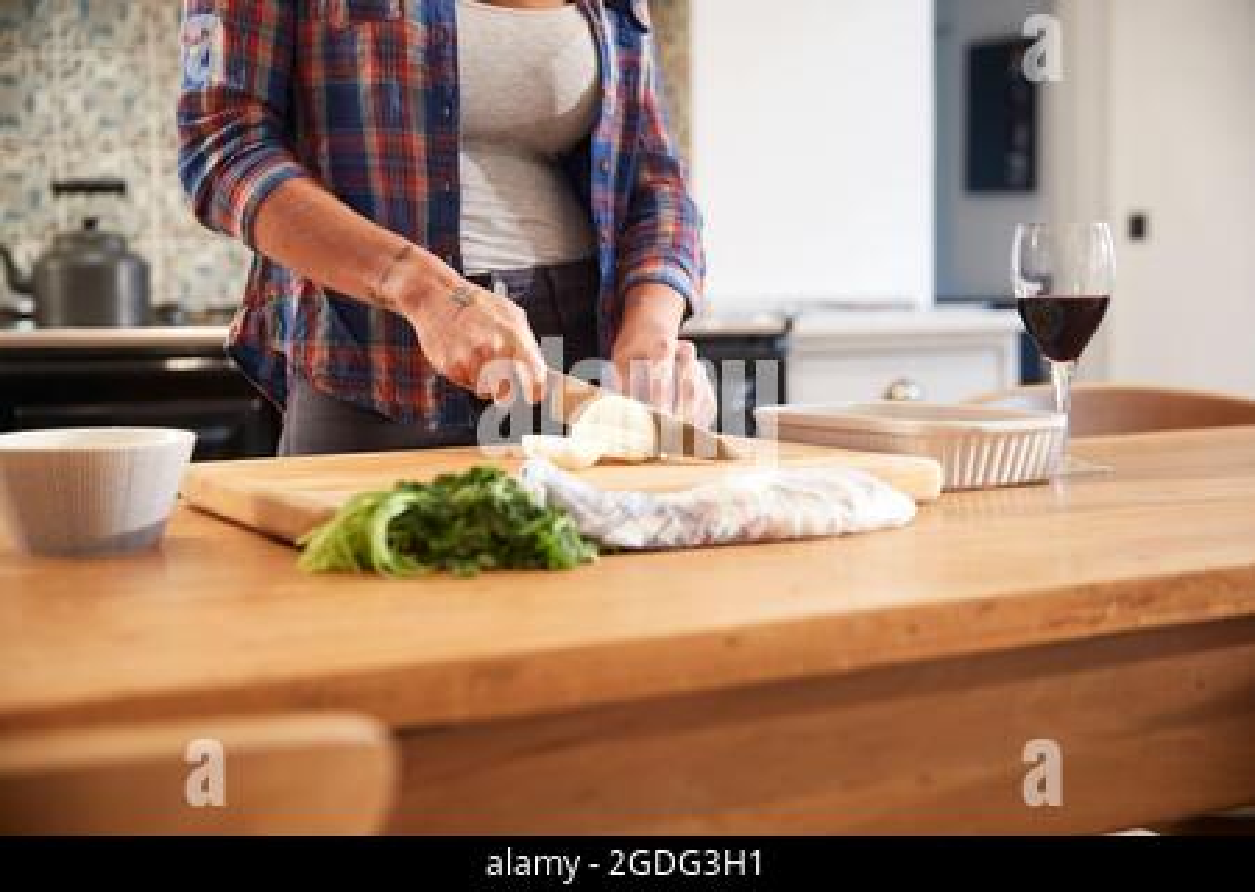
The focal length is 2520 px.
Prompt: For my lab report, what is the width of the wine glass?
Response: 0.08 m

Prompt: The wine glass length?
Response: 0.21 m

Prompt: Longest visible extent of the wooden cutting board?
Response: 0.58 m

Prompt: How far from the wooden cutting board at (350,475) is the kitchen knife at (665,422)?
Response: 0.26 m

